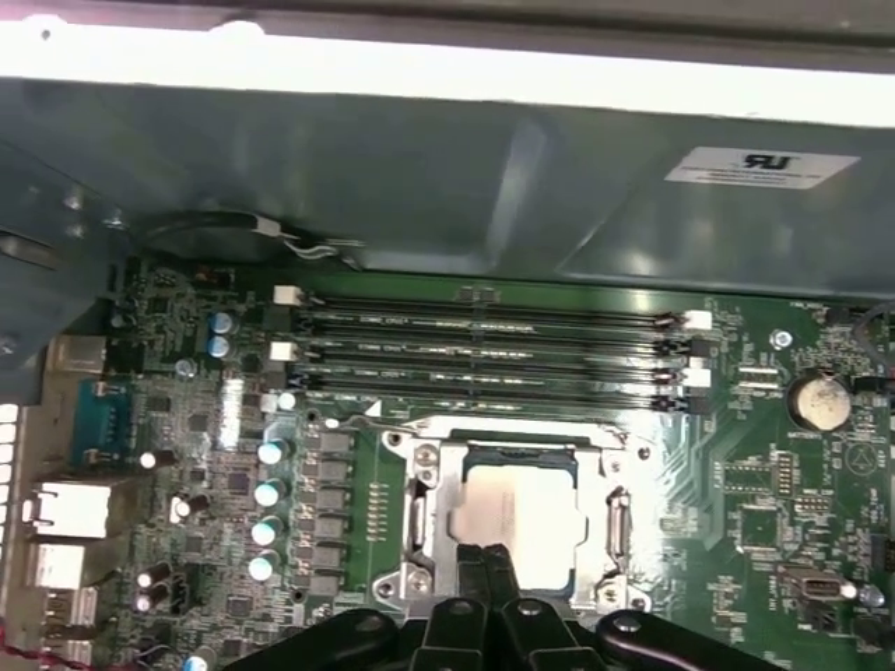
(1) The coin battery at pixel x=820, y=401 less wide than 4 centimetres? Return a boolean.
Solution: True
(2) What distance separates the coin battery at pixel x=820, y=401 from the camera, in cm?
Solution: About 20.6 centimetres
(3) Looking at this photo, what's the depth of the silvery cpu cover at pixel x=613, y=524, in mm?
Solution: About 201 millimetres
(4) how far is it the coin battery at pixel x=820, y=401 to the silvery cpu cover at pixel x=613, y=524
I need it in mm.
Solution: About 91 millimetres
